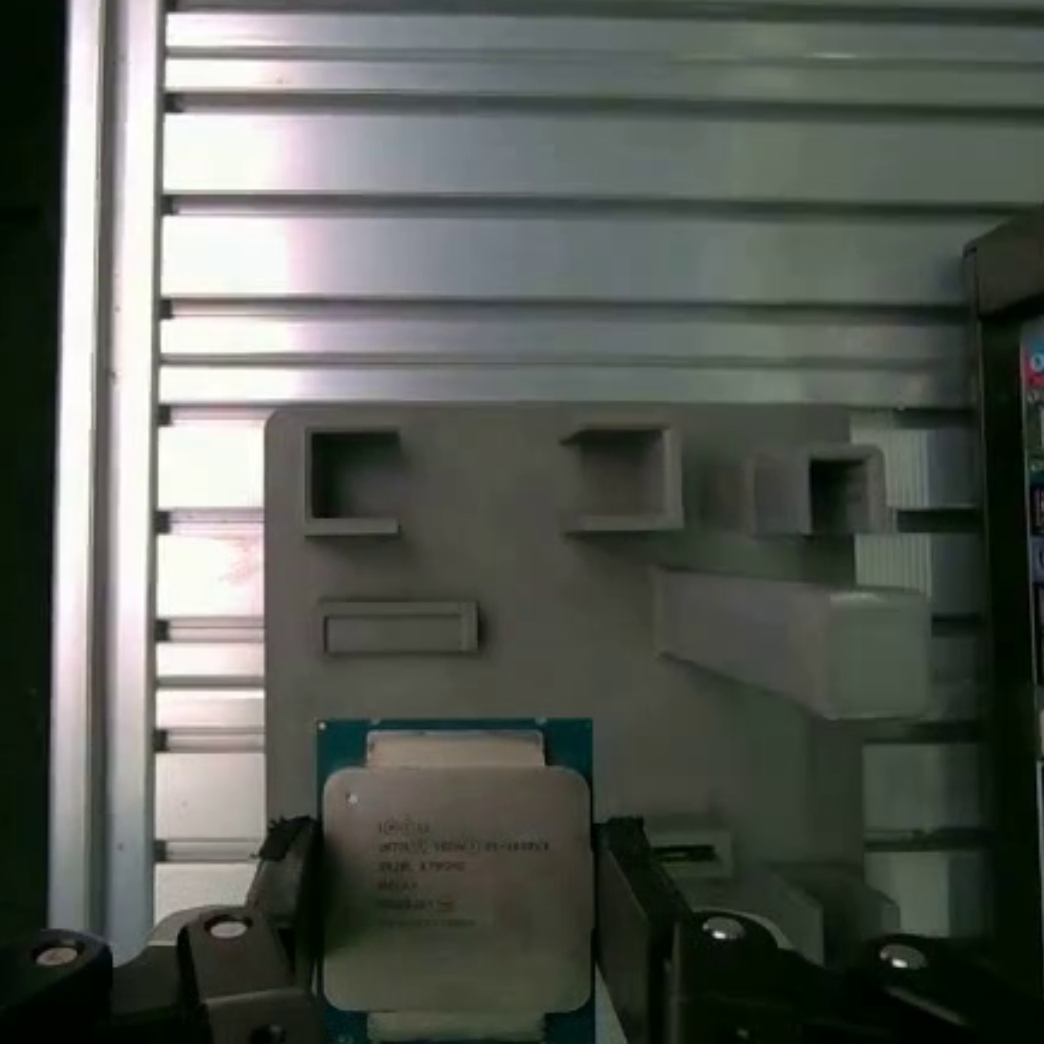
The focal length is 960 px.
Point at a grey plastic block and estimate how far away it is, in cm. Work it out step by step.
Pixel: (836, 649)
Edges: (786, 696), (795, 583)
Span in pixels = sqrt((795 - 786)^2 + (696 - 583)^2) = 113 px
Real span ≈ 2.6 cm
Distance = focal length * real span / span in pixels = 960 * 2.6 / 113 = 22.1 cm
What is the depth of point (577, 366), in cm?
35.9
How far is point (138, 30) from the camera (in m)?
0.36
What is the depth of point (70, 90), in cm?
35.7
